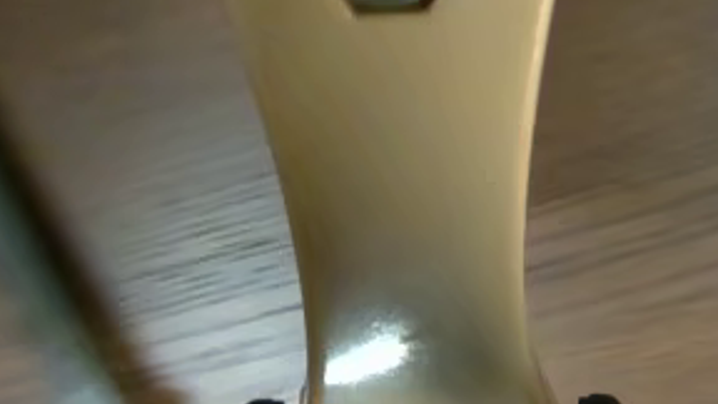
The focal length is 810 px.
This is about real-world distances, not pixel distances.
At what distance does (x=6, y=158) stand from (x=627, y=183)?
0.133 meters

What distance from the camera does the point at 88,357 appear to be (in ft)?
0.696

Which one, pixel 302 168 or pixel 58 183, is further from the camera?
pixel 58 183

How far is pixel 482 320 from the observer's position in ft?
0.256

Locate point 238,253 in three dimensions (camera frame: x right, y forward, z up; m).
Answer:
(-0.027, 0.188, -0.011)

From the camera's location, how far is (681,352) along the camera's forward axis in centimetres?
18.4

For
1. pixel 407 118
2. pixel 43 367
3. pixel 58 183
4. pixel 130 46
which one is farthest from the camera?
pixel 43 367

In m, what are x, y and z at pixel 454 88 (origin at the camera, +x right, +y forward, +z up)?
(0.008, 0.068, 0.010)

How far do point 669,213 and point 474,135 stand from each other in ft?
0.353

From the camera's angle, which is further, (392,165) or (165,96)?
(165,96)

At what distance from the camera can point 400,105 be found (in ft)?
0.228

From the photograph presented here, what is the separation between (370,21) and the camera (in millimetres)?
66

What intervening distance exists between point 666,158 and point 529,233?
33 millimetres

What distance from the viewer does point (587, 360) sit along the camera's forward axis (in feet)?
0.624

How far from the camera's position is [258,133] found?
0.168m

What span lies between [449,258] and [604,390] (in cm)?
13.6

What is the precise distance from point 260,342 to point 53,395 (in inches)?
2.55

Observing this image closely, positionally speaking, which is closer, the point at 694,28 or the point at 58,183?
the point at 694,28

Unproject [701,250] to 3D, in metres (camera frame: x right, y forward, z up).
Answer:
(0.073, 0.167, -0.010)

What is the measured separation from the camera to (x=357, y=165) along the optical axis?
72 mm

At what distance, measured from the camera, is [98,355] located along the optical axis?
215 millimetres

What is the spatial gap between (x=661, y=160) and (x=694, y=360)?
0.057m

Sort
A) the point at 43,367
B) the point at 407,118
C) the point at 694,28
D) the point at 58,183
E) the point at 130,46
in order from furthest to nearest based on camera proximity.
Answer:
1. the point at 43,367
2. the point at 58,183
3. the point at 130,46
4. the point at 694,28
5. the point at 407,118
